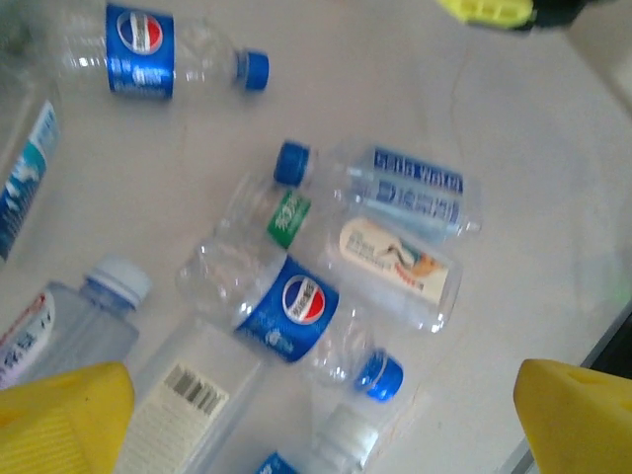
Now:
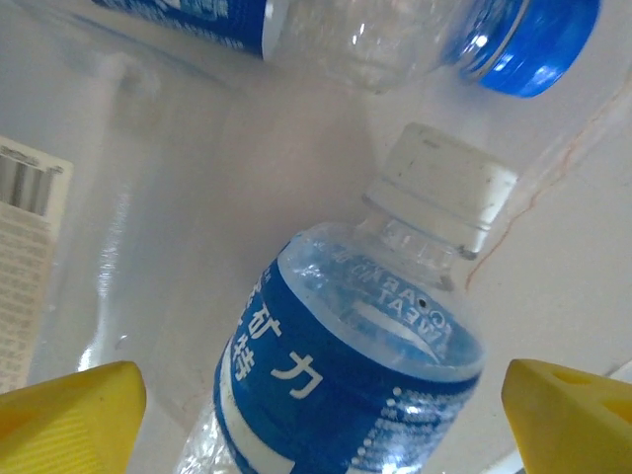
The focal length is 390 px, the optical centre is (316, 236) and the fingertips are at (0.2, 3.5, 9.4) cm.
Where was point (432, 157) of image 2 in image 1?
[351, 420]
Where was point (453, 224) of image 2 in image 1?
[358, 450]
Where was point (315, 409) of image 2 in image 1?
out of view
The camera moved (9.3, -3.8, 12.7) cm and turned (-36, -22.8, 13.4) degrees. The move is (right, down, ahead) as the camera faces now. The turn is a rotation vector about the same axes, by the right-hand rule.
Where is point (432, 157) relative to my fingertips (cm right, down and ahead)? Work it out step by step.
Match in image 1: (351, 420)
Lens distortion: small
With the camera's turn undone = (351, 420) rotated by (36, 22.8, -13.4) degrees = (533, 134)
Shift in x = 533 − 432 = 101 px
Pixels from centre = 533 − 316 = 217 px
Depth = (focal length × move right − pixels from centre × move ahead) ÷ shift = (390 × 9.3 − 217 × 12.7) ÷ 101 = (3627 − 2755.9) ÷ 101 = 871.1 ÷ 101 = 8.6 cm
Right of the camera = (x − centre x) × depth ÷ focal length = (432 − 316) × 8.6 ÷ 390 = 2.6 cm
Down from the camera = (y − centre y) × depth ÷ focal length = (157 − 236) × 8.6 ÷ 390 = -1.7 cm
Offset = (right, down, depth) − fingertips = (2.6, -1.7, 8.6) − (0.2, 3.5, 9.4) = (2.4, -5.2, -0.8) cm
Between the fingers? no
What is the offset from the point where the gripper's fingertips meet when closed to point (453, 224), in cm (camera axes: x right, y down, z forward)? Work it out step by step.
Match in image 1: (358, 450)
Lens distortion: small
With the camera's turn undone = (358, 450) rotated by (36, 22.8, -13.4) degrees = (542, 161)
Shift in x = 542 − 453 = 89 px
Pixels from centre = 542 − 316 = 226 px
Depth = (focal length × move right − pixels from centre × move ahead) ÷ shift = (390 × 9.3 − 226 × 12.7) ÷ 89 = (3627 − 2870.2) ÷ 89 = 756.8 ÷ 89 = 8.5 cm
Right of the camera = (x − centre x) × depth ÷ focal length = (453 − 316) × 8.5 ÷ 390 = 3.0 cm
Down from the camera = (y − centre y) × depth ÷ focal length = (224 − 236) × 8.5 ÷ 390 = -0.3 cm
Offset = (right, down, depth) − fingertips = (3.0, -0.3, 8.5) − (0.2, 3.5, 9.4) = (2.8, -3.8, -0.9) cm
Between the fingers? no
